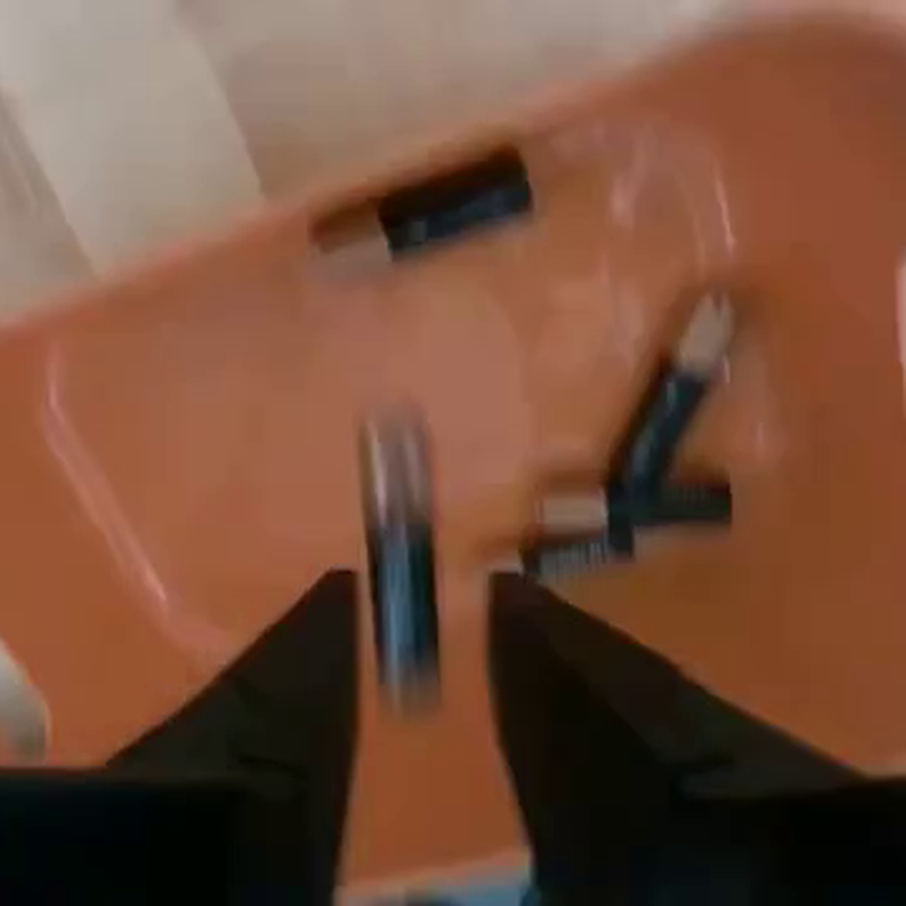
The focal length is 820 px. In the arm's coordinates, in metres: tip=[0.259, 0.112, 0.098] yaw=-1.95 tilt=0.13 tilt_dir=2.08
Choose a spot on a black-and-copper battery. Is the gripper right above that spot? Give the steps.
Black-and-copper battery: pixel (393, 451)
Where the gripper would land: (432, 350)
Error right in the image: about -0.009 m
Error up in the image: about -0.027 m
Image right, in the arm's axes = (cos(yaw), sin(yaw)) = (cos(-1.95), sin(-1.95)) = (-0.370, -0.929)
Image up, in the arm's axes = (-sin(yaw), cos(yaw)) = (0.929, -0.370)
Move = error right * image right + error up * image up = -0.009 * (-0.370, -0.929) + (-0.027) * (0.929, -0.370) = (-0.022, 0.018) m
Goal = tip + move = (0.259, 0.112) + (-0.022, 0.018) = (0.237, 0.130) m
Distance to move = sqrt((-0.022)^2 + 0.018^2) = 0.028 m
Lined up (within 0.02 m)? 0.028 >= 0.02, so no
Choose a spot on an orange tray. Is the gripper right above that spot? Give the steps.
Orange tray: pixel (91, 464)
Where the gripper would land: (432, 350)
Error right in the image: about -0.090 m
Error up in the image: about -0.034 m
Image right, in the arm's axes = (cos(yaw), sin(yaw)) = (cos(-1.95), sin(-1.95)) = (-0.370, -0.929)
Image up, in the arm's axes = (-sin(yaw), cos(yaw)) = (0.929, -0.370)
Move = error right * image right + error up * image up = -0.090 * (-0.370, -0.929) + (-0.034) * (0.929, -0.370) = (0.002, 0.096) m
Goal = tip + move = (0.259, 0.112) + (0.002, 0.096) = (0.261, 0.208) m
Distance to move = sqrt(0.002^2 + 0.096^2) = 0.096 m
Lined up (within 0.02 m)? 0.096 >= 0.02, so no
